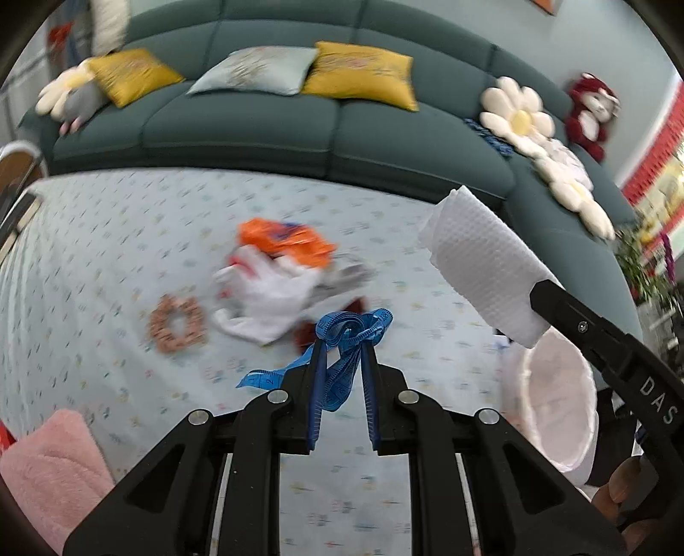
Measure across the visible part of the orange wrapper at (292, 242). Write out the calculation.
Actual size ≈ 12.8 cm
Edge pixels: (239, 226), (332, 255)
Apparent size = √((332 - 239)² + (255 - 226)²) = 97 px
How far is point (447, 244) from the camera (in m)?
0.144
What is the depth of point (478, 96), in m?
0.975
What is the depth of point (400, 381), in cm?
8.7
